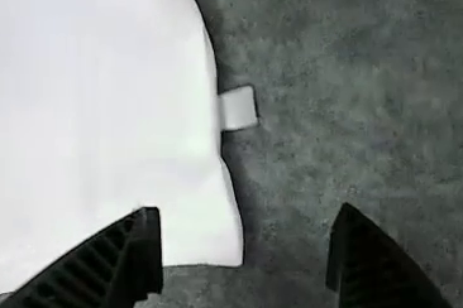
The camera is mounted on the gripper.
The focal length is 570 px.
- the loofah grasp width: not in view
- the small square tag width (real): 14 mm
